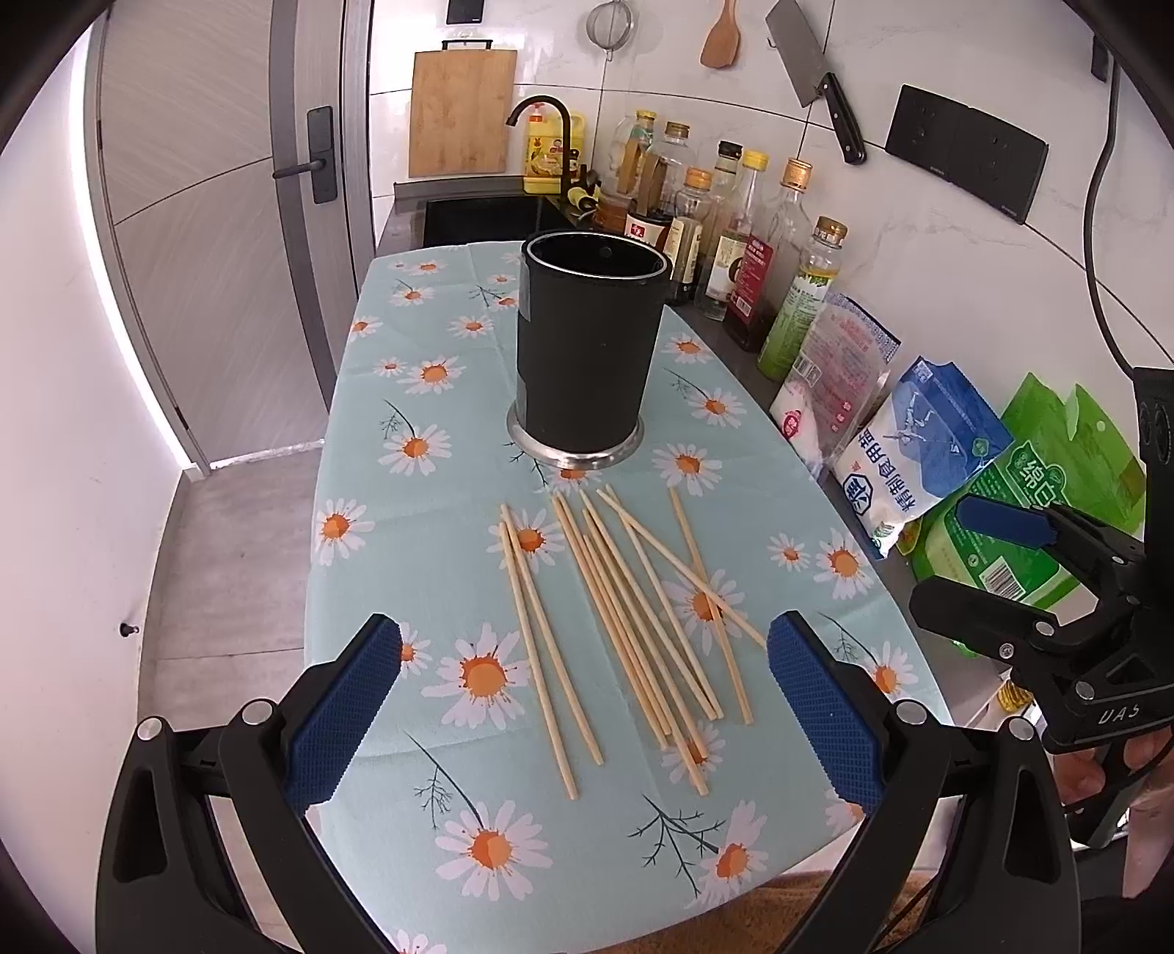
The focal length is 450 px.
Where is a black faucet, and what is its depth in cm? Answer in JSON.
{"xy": [569, 137], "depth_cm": 82.8}
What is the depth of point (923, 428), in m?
0.306
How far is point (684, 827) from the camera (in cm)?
20.0
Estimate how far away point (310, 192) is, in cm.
83.5
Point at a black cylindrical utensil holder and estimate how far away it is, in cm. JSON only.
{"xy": [593, 289], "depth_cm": 25.9}
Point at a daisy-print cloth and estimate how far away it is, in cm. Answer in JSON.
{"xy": [454, 829], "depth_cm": 18.7}
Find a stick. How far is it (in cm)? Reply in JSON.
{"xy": [511, 571], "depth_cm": 29.9}
